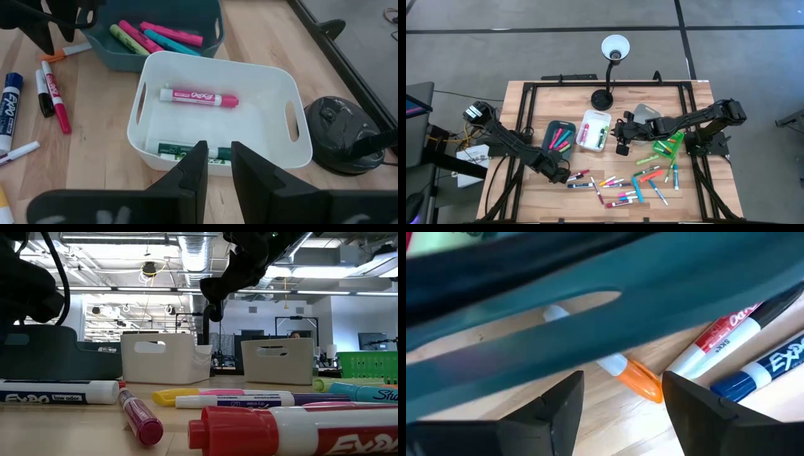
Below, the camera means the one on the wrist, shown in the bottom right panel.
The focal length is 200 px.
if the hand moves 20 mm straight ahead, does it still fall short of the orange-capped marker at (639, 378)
No

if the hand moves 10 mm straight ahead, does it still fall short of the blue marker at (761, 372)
Yes

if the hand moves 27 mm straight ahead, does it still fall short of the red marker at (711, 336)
No

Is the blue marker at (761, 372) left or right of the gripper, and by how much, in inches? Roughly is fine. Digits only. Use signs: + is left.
-4

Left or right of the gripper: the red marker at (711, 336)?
right

